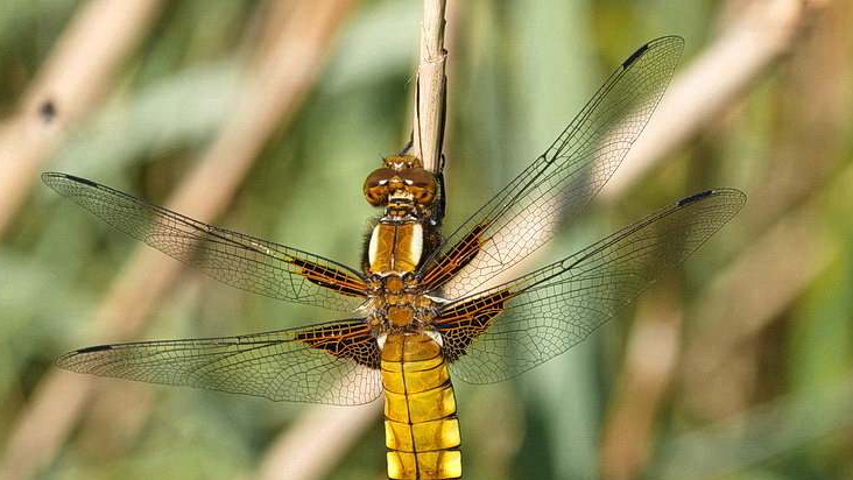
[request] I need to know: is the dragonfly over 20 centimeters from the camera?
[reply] no
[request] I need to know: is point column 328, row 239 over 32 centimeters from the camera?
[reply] no
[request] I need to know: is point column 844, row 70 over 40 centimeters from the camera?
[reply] no
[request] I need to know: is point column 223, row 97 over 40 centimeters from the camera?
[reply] no
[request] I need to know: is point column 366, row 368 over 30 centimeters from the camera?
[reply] no
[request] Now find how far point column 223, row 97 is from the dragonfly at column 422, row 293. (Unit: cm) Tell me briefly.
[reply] Looks like 5.8 centimeters.
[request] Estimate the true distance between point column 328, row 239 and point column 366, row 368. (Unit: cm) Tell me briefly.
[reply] I get 5.2 centimeters.
